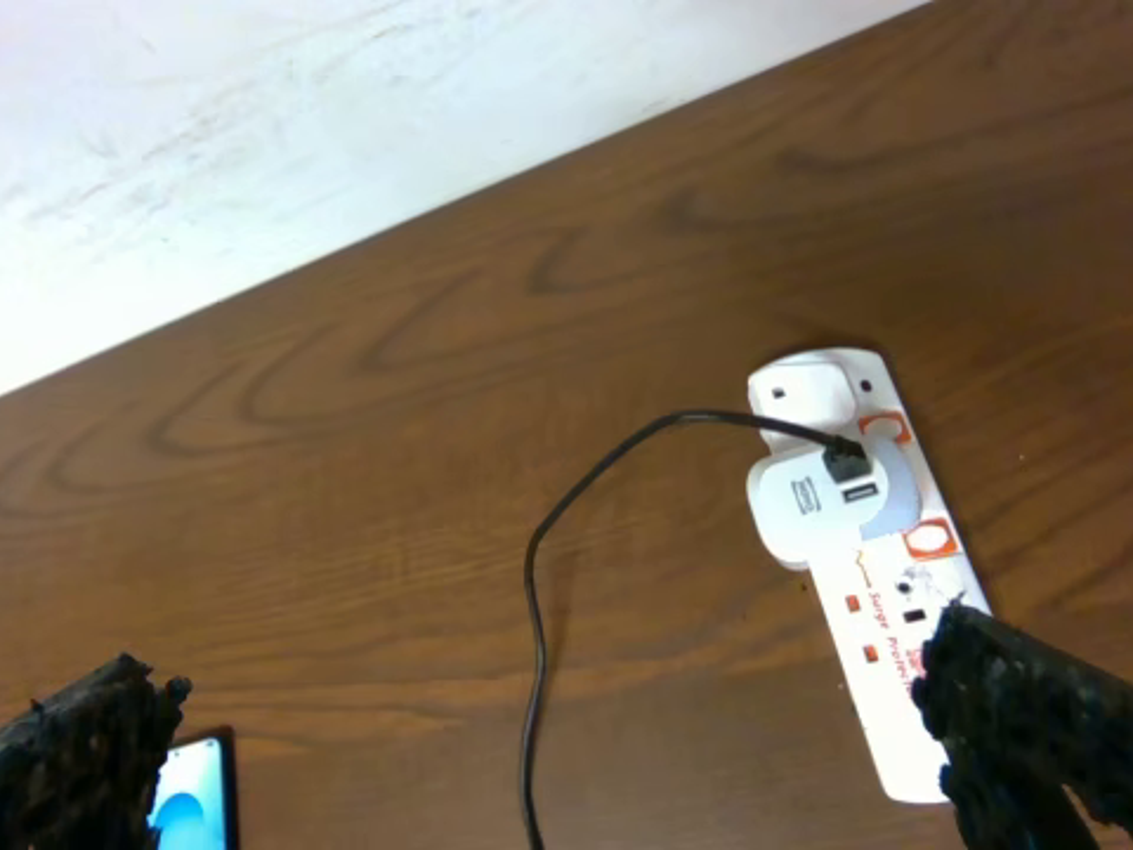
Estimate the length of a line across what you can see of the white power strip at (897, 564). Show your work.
Actual span ≈ 6.5 cm
Edge pixels: (820, 597), (957, 539)
Span in pixels = √((957 − 820)² + (597 − 539)²) = 149 px
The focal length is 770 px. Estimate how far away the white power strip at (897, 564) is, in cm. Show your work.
Depth = focal length × actual span / span in pixels = 770 × 6.5 / 149 = 33.6 cm
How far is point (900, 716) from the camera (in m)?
0.089
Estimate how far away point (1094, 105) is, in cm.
39.7
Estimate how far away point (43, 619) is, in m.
0.582
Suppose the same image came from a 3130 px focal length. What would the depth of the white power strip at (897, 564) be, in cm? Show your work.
Depth = focal length × actual span / span in pixels = 3130 × 6.5 / 149 = 136.5 cm
